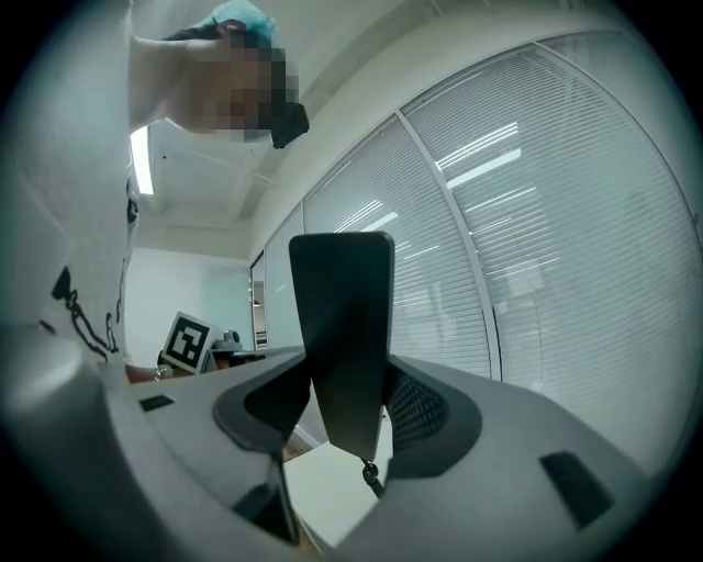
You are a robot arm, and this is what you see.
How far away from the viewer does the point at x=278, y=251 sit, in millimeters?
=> 1748 millimeters
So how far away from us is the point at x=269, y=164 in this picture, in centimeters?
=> 196.1 centimeters
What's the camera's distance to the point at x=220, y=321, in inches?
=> 87.3 inches
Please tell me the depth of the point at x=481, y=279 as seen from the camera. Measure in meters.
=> 0.483 meters
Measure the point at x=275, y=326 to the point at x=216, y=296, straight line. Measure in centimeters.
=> 153.2 centimeters
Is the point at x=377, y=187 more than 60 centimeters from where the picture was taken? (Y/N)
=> Y
